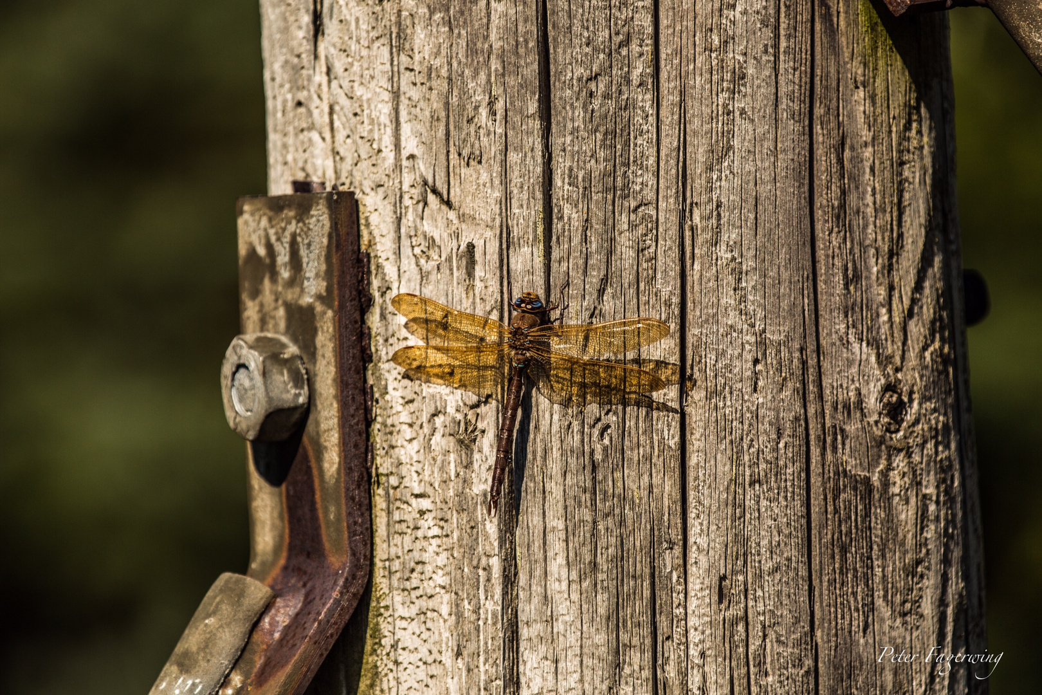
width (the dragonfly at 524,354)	8.4 centimeters
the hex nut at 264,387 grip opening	2.8 centimeters
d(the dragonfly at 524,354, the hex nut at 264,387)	8.5 centimeters
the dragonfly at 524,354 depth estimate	36.3 centimeters
